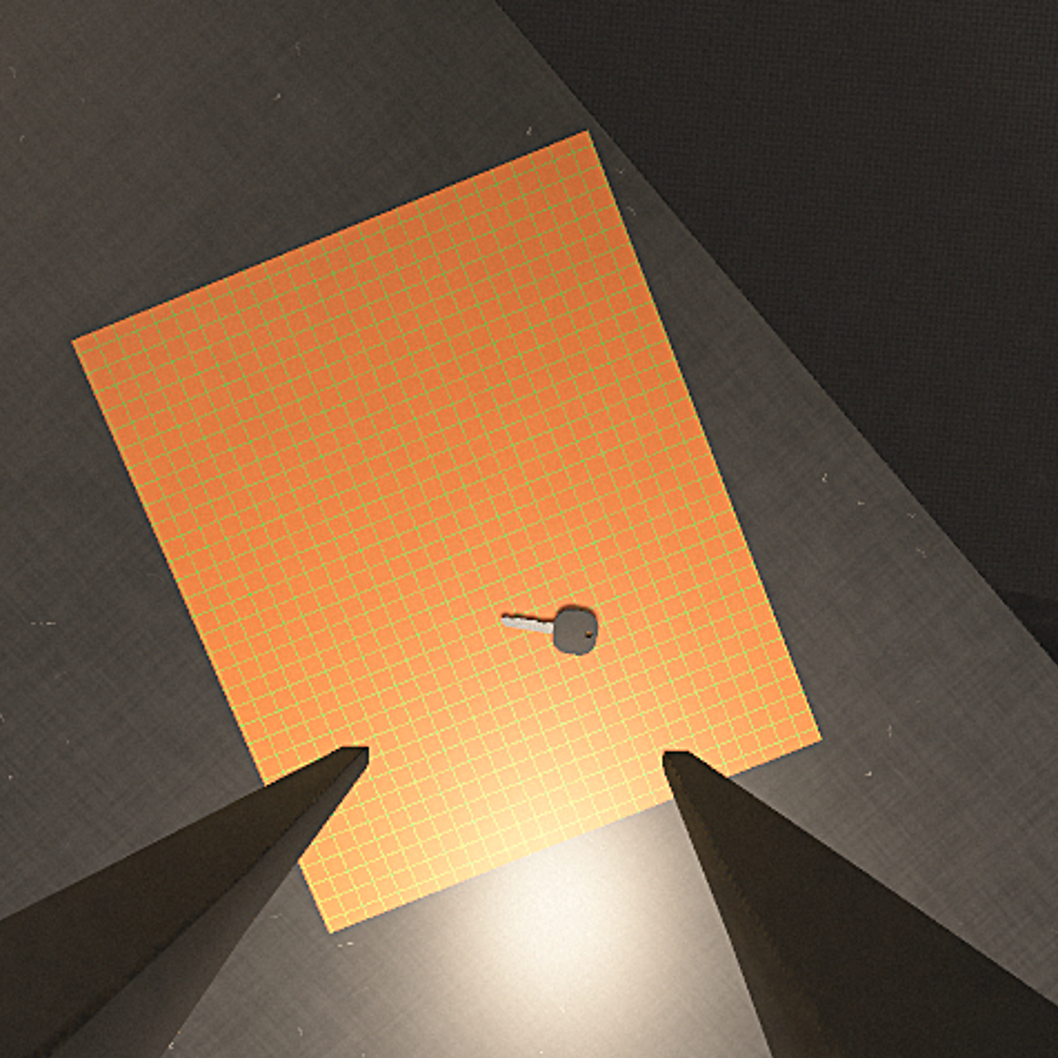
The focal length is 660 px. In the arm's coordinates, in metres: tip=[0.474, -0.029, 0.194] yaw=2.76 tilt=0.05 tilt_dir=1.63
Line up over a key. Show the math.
Key: at (563, 630)
Where the gripper would land: (533, 603)
Error right in the image ≈ 0.018 m
Error up in the image ≈ -0.014 m
Image right, in the arm's axes = (cos(yaw), sin(yaw)) = (cos(2.76), sin(2.76)) = (-0.928, 0.372)
Image up, in the arm's axes = (-sin(yaw), cos(yaw)) = (-0.372, -0.928)
Move = error right × image right + error up × image up = 0.018 × (-0.928, 0.372) + (-0.014) × (-0.372, -0.928) = (-0.011, 0.020) m
Target = tip + move = (0.474, -0.029) + (-0.011, 0.020) = (0.463, -0.009) m
Distance to move = √((-0.011)² + 0.020²) = 0.023 m
Lined up to begin with (within 0.02 m)? 0.023 ≥ 0.02, so no
